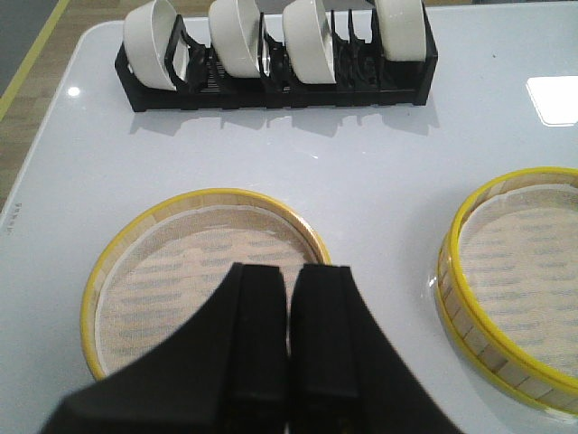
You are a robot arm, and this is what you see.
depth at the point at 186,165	0.559 m
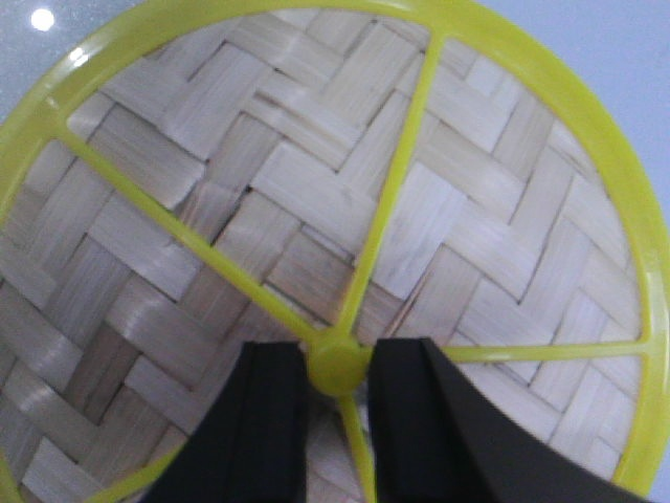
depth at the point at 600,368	0.153 m
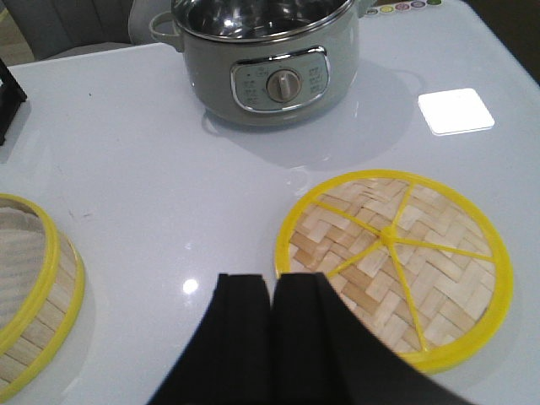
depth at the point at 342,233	0.415 m
